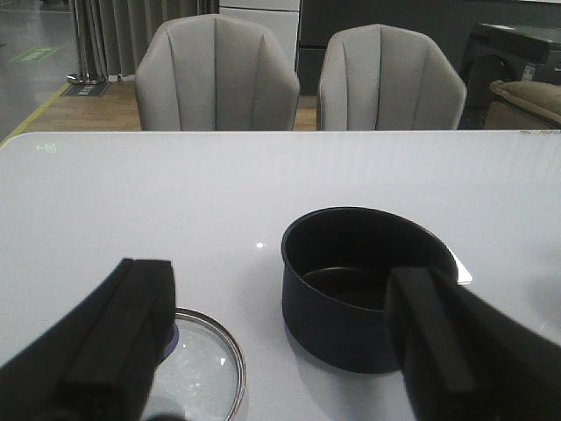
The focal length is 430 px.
The distance from the camera to the pot seen at (368, 289) is 50.2cm.
Pixel (484, 318) appears at a camera distance of 8.4cm.
Pixel (302, 387) lies at roughly 38.4cm from the camera.
The 3D distance between the lid seen at (205, 368) and the pot seen at (368, 289) comes to 20.6cm.
From where the picture was taken, pixel (466, 198) is about 72.2cm away.
Of pixel (247, 305) and the lid seen at (205, 368), the one with the larger depth is pixel (247, 305).
